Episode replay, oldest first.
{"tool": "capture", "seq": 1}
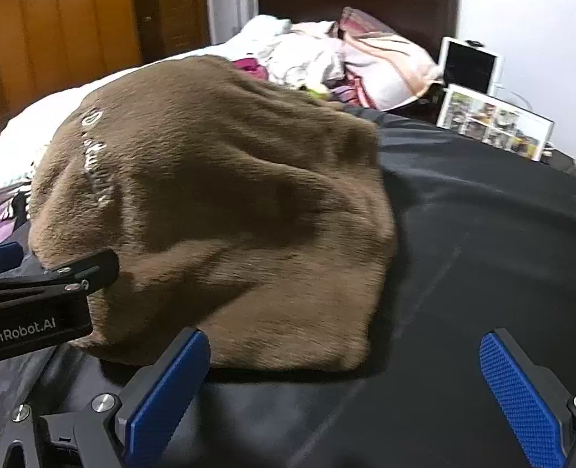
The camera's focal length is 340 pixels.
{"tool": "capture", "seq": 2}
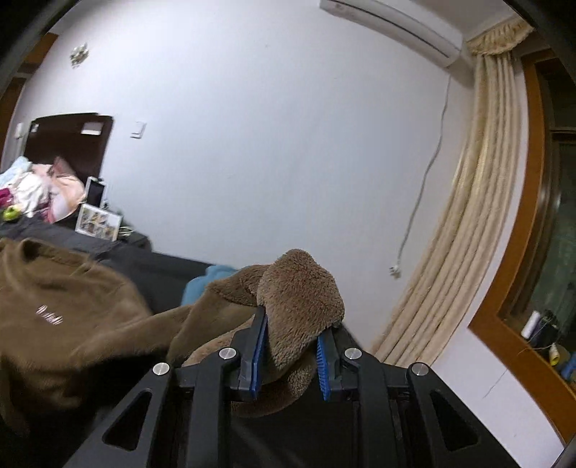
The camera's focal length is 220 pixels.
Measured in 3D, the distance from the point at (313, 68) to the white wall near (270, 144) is 459 mm.
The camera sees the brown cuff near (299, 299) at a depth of 108 mm.
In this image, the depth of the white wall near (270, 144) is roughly 904 mm.
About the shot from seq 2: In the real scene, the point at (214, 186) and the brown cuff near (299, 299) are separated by 974 mm, point to point.
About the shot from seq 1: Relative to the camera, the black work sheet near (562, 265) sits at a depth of 209 mm.
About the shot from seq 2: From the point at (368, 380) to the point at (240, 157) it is 1011 mm.
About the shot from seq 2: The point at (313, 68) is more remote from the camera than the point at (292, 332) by 697 mm.
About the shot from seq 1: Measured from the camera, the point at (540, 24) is 619 mm away.
